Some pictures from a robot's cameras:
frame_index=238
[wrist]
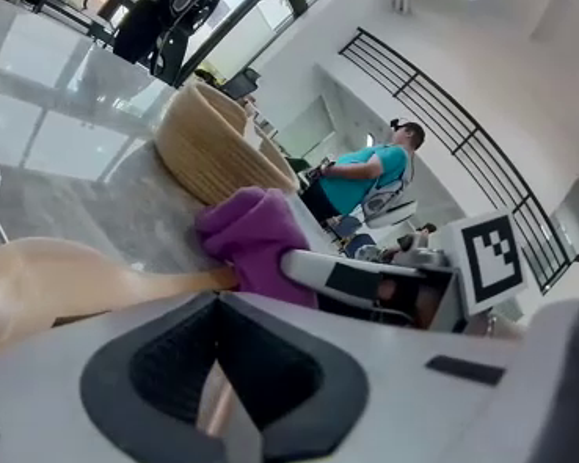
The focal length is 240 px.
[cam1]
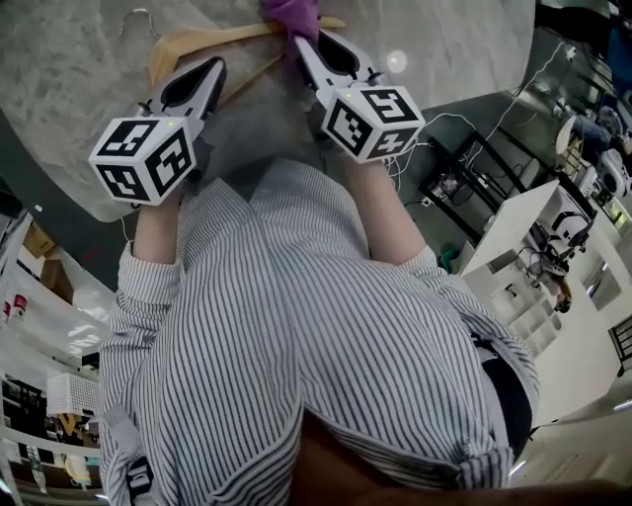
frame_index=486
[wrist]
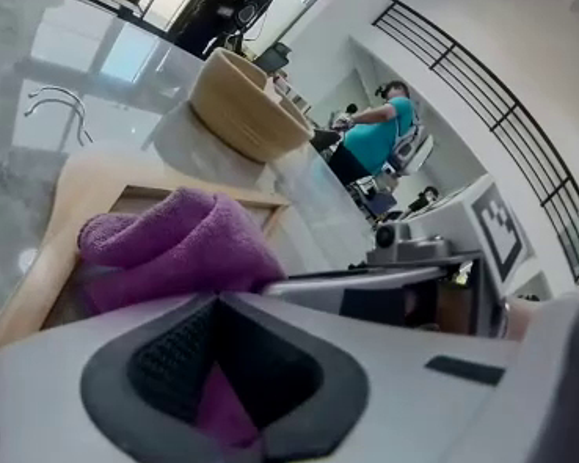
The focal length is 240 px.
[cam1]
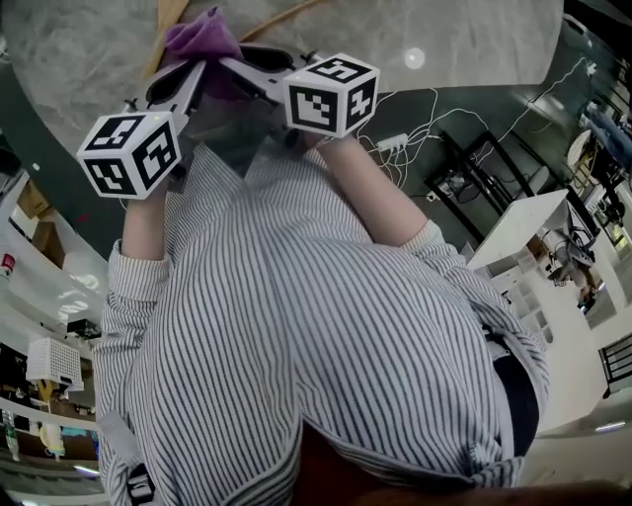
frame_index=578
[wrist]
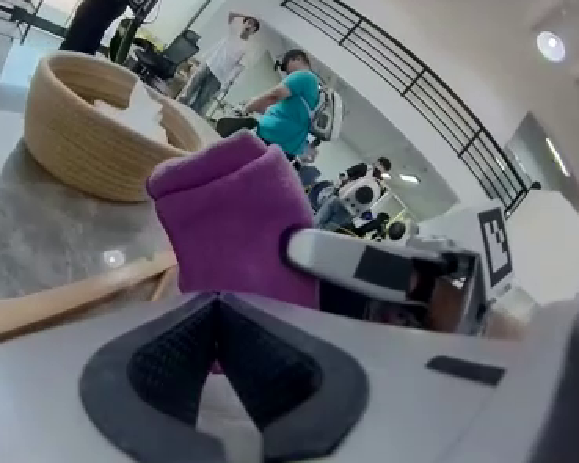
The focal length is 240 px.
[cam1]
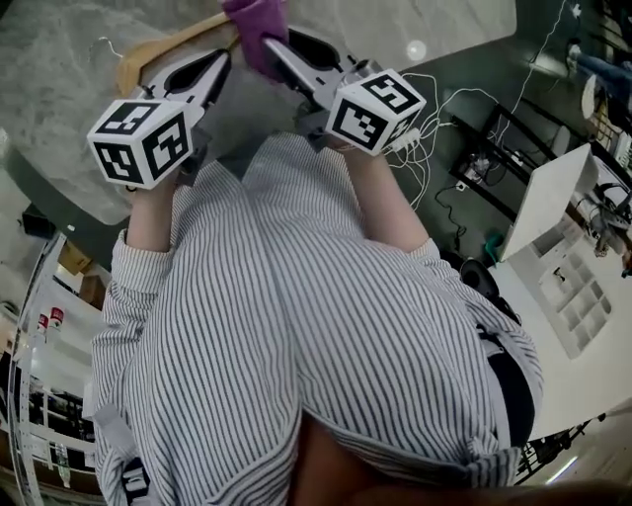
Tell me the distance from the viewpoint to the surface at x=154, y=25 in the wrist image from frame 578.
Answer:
226.9 cm
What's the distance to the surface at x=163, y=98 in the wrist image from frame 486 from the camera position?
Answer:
24.1 cm
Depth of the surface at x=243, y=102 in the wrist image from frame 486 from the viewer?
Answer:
26.8 cm
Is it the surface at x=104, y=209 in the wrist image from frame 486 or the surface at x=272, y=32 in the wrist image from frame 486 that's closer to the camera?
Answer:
the surface at x=104, y=209 in the wrist image from frame 486
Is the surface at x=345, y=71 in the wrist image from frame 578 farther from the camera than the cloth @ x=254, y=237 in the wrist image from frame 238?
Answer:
yep
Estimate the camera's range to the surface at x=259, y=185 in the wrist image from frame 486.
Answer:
32.1 cm
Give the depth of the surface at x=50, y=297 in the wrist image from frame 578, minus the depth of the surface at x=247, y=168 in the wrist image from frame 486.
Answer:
-22.1 cm
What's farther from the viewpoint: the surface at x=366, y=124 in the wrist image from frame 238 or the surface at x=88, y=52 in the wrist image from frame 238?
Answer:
the surface at x=366, y=124 in the wrist image from frame 238
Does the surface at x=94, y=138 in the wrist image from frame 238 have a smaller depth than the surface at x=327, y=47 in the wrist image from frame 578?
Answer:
yep
